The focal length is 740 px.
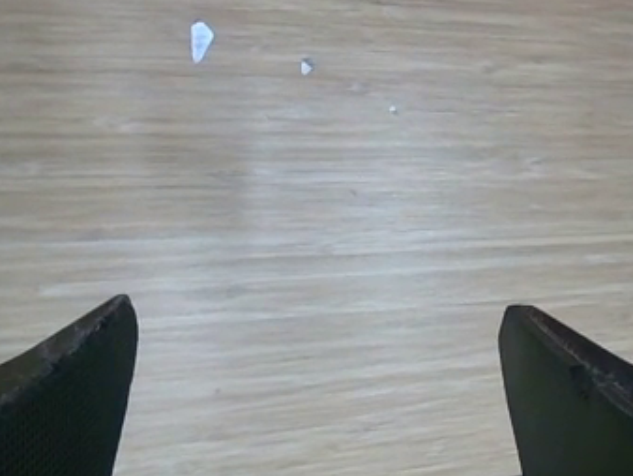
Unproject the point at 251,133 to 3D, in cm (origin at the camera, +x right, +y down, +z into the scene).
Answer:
(-2.8, -4.5, 32.1)

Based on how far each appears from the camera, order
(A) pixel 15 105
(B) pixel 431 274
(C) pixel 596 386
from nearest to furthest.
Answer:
(C) pixel 596 386 → (A) pixel 15 105 → (B) pixel 431 274

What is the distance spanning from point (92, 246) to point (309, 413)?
0.128 m

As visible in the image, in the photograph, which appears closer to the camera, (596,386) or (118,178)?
(596,386)

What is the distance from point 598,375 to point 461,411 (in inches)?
11.40

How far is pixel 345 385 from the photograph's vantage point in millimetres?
357

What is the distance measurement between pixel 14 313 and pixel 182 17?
140mm

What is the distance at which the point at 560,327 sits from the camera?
128mm

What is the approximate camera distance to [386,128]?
0.339 metres

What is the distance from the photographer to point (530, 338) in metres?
0.126

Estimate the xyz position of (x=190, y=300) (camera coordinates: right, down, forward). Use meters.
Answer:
(-0.056, 0.028, 0.327)

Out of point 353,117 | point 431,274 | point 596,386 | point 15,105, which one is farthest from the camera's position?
point 431,274

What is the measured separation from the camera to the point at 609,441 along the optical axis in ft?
0.301

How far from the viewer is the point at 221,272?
12.94 inches

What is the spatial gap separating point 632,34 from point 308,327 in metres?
0.221

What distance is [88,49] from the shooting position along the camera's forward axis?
29.6 centimetres

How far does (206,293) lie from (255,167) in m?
0.060

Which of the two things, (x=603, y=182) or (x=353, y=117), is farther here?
(x=603, y=182)

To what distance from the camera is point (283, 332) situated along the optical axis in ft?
1.123

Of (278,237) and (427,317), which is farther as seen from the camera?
(427,317)

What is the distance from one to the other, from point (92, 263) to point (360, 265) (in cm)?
12.0

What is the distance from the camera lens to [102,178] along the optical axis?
0.307m

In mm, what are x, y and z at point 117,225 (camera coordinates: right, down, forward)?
(-84, -5, 312)
